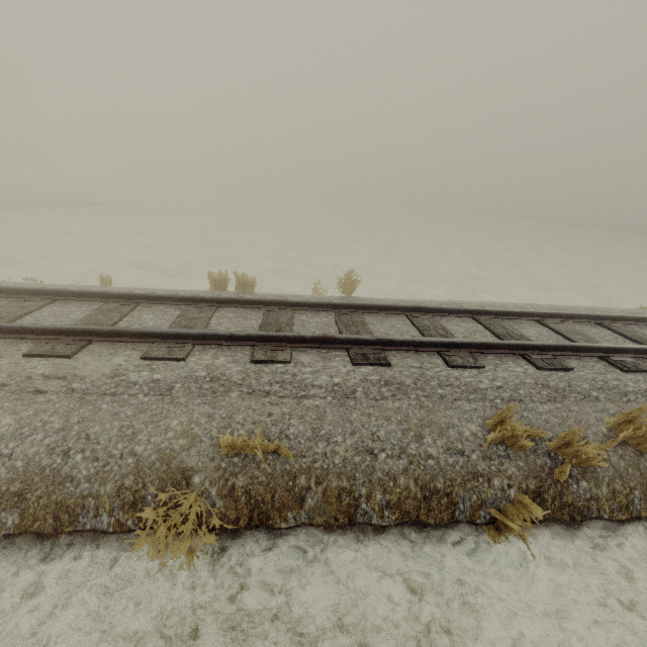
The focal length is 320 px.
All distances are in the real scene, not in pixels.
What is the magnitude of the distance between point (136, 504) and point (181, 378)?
4.72ft

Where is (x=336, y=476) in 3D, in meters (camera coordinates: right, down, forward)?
(0.13, 1.52, 3.20)

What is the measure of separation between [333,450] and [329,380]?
1.04 m

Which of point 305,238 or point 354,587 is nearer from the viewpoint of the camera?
point 354,587

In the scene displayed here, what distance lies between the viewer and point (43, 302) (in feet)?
18.4

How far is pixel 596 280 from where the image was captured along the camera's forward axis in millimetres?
17406

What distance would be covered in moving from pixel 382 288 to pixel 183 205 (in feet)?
94.0

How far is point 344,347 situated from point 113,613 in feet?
12.0

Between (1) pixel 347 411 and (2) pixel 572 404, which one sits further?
(2) pixel 572 404

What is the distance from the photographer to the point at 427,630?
9.48ft

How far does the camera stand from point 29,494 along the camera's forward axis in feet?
9.59

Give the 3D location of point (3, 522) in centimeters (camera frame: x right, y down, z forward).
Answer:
(-280, 174, 283)

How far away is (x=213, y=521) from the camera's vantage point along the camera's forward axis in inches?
109

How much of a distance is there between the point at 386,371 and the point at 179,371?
2725 mm

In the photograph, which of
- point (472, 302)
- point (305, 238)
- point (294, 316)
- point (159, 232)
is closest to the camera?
point (294, 316)

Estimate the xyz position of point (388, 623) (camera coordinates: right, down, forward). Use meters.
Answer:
(0.58, 2.69, 2.90)

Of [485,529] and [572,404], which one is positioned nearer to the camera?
[485,529]

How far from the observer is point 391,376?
439 centimetres

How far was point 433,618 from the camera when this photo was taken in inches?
116

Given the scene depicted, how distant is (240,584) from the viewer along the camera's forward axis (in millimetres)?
2957

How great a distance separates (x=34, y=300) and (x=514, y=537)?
25.6 feet

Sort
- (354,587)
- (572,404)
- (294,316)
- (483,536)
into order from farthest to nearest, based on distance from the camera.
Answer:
(294,316)
(572,404)
(483,536)
(354,587)
